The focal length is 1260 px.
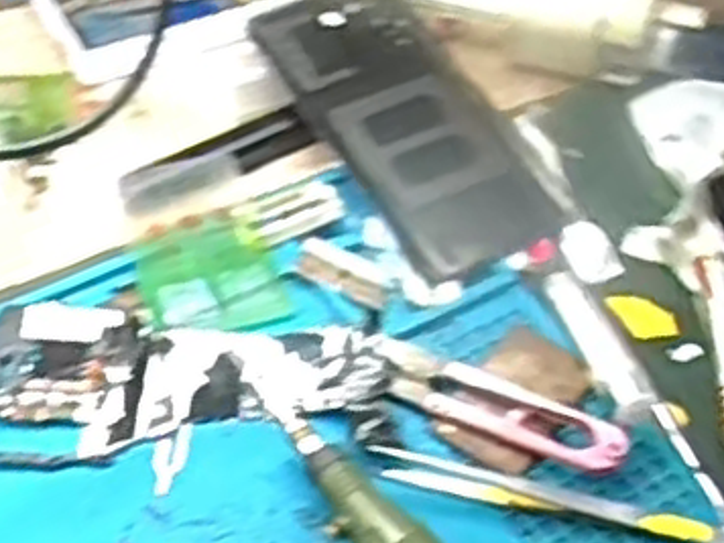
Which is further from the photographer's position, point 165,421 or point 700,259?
point 700,259

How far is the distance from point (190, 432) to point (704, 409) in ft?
0.603

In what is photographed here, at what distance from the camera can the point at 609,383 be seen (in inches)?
17.49

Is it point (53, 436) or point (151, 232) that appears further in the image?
point (151, 232)

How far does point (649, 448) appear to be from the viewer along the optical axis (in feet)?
1.442

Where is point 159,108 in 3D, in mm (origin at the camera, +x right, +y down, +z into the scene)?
(-89, -72, 557)

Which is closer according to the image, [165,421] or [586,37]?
[165,421]

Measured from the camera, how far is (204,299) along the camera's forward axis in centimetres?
47.2

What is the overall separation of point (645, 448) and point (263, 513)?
0.443 ft

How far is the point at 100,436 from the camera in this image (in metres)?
0.432

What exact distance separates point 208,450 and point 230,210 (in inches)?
4.38

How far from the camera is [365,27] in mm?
565

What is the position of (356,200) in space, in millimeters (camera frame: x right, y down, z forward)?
(-2, -28, 506)

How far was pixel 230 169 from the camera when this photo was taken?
51.5cm

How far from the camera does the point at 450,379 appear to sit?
0.451 meters

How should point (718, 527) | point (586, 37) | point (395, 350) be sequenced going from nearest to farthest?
1. point (718, 527)
2. point (395, 350)
3. point (586, 37)

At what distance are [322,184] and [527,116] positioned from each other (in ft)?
0.306

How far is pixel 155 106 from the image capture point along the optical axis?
558 millimetres

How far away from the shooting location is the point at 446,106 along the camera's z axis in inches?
21.08

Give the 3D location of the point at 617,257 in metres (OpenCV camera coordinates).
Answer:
(0.101, -0.005, 0.506)

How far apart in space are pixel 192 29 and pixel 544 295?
0.237 m

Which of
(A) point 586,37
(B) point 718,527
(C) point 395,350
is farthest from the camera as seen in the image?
(A) point 586,37

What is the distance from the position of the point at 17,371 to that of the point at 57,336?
0.068 feet
